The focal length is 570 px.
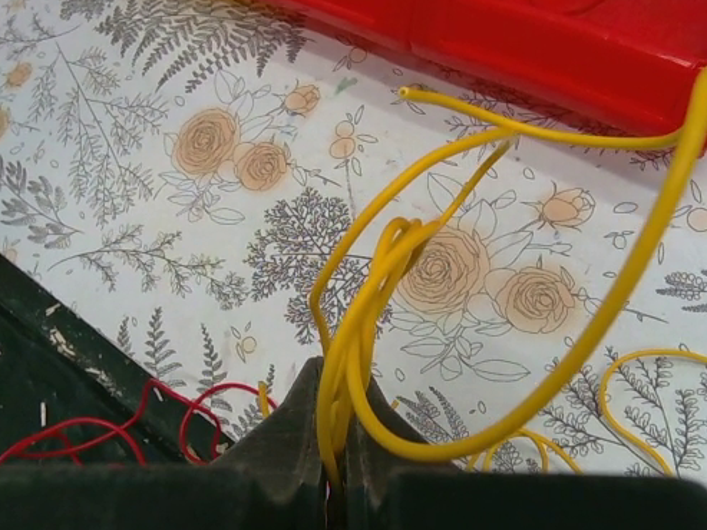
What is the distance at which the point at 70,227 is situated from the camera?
0.32 metres

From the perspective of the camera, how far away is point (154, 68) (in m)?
0.33

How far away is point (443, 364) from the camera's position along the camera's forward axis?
221 mm

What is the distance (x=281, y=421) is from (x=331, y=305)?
150 millimetres

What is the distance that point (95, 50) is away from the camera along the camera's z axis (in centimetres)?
35.7

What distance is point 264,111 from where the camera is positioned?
0.29 m

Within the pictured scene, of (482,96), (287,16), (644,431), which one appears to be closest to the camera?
(644,431)

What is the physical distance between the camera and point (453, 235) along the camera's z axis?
237mm

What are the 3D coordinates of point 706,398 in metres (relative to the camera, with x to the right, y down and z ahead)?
(0.119, 0.045, 0.188)

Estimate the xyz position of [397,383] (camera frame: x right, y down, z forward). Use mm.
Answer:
(18, 48, 224)

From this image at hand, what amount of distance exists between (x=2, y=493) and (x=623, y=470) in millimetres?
202

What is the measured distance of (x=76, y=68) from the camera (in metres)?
0.36

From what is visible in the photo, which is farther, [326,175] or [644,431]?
[326,175]

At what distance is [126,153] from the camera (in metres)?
0.32

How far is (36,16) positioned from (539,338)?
1.294 ft

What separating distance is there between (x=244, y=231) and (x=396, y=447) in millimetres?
203

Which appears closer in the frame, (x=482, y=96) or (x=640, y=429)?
(x=640, y=429)
